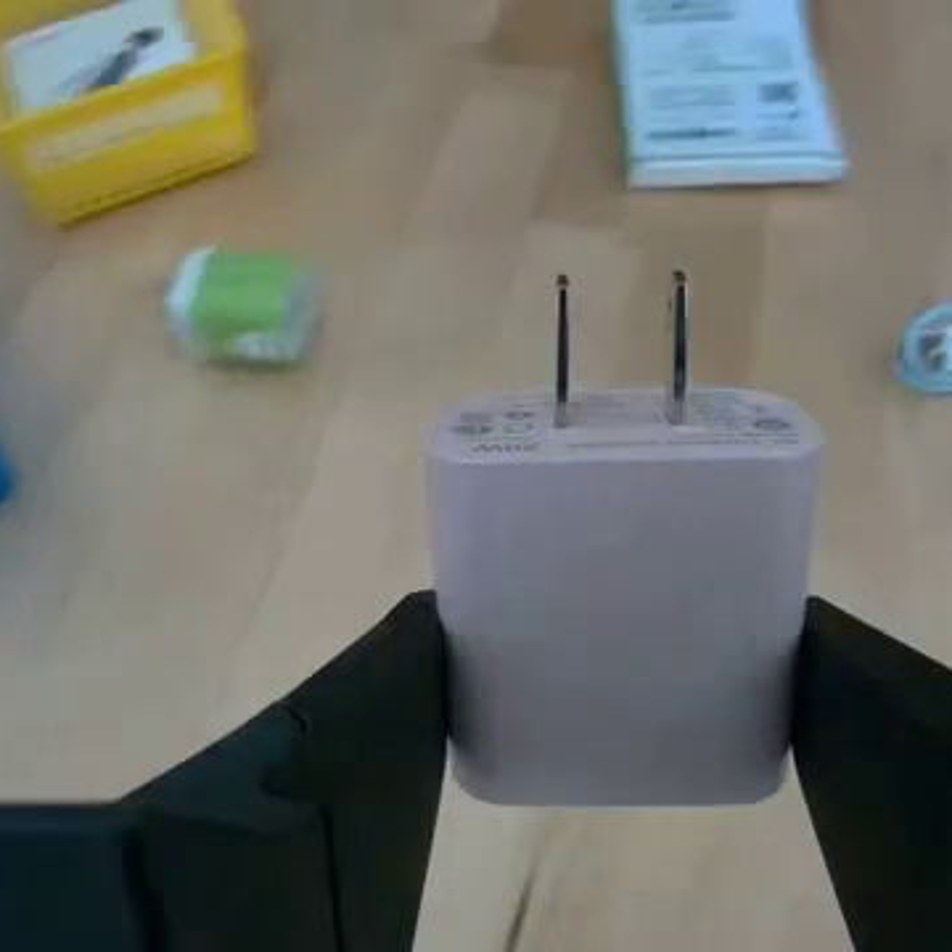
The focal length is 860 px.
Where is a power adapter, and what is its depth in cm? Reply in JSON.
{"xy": [622, 498], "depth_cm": 8.4}
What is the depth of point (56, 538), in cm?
28.4
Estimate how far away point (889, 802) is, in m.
0.074
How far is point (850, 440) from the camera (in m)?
0.294
